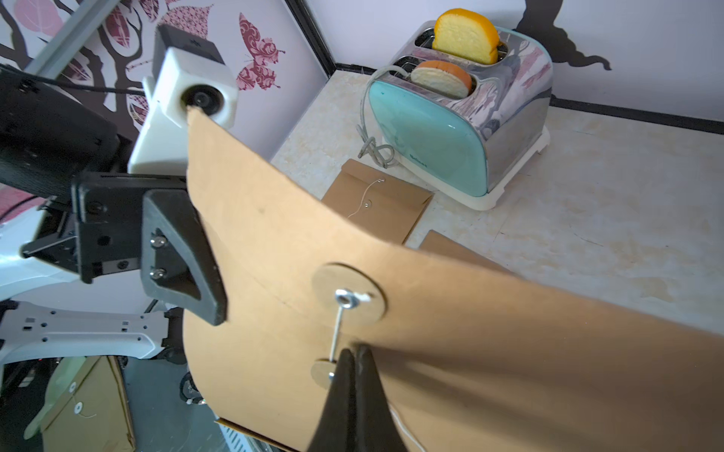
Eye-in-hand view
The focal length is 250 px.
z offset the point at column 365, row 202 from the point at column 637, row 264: 228mm
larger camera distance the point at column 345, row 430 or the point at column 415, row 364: the point at column 415, row 364
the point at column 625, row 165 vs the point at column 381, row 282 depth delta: 320mm
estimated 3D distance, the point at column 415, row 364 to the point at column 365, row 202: 492mm
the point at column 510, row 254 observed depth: 410mm
